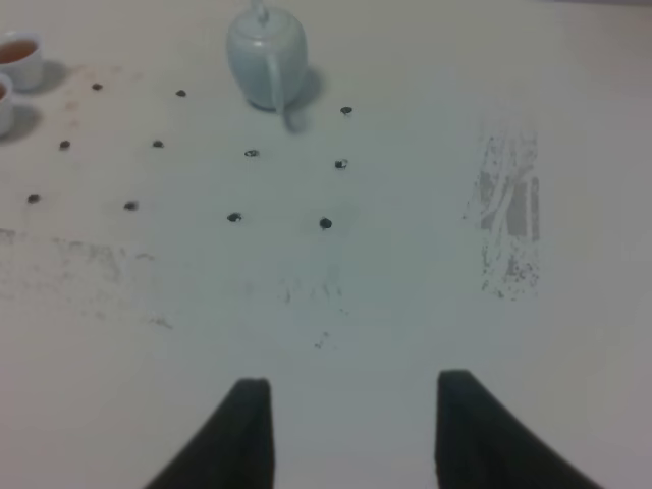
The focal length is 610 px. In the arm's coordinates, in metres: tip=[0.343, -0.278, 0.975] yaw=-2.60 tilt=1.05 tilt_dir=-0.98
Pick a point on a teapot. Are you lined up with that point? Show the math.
Teapot: at (267, 56)
Where the gripper would land if it went straight down: below the image
Error right in the image ≈ -0.068 m
Error up in the image ≈ 0.385 m
Image right, in the arm's axes = (cos(yaw), sin(yaw)) = (cos(-2.60), sin(-2.60)) = (-0.857, -0.516)
Image up, in the arm's axes = (-sin(yaw), cos(yaw)) = (0.516, -0.857)
Move = error right * image right + error up * image up = -0.068 * (-0.857, -0.516) + 0.385 * (0.516, -0.857) = (0.257, -0.295) m
New position = tip + move = (0.343, -0.278) + (0.257, -0.295) = (0.600, -0.573) m
Distance to move = sqrt(0.257^2 + (-0.295)^2) = 0.391 m
Lined up (within 0.02 m)? 0.391 >= 0.02, so no
